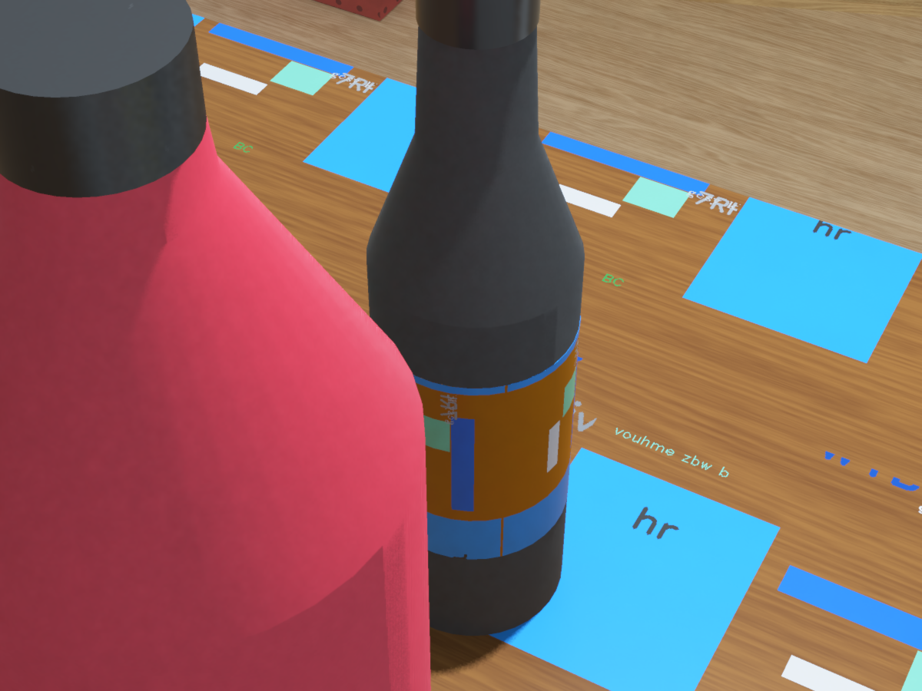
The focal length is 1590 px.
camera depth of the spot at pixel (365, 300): 25 inches
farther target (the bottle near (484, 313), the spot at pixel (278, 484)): The bottle near (484, 313)
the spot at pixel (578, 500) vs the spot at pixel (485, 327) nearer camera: The spot at pixel (485, 327)
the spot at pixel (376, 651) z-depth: 10 inches
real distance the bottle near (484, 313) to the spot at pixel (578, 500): 6 inches
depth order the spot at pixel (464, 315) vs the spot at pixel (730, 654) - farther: The spot at pixel (730, 654)
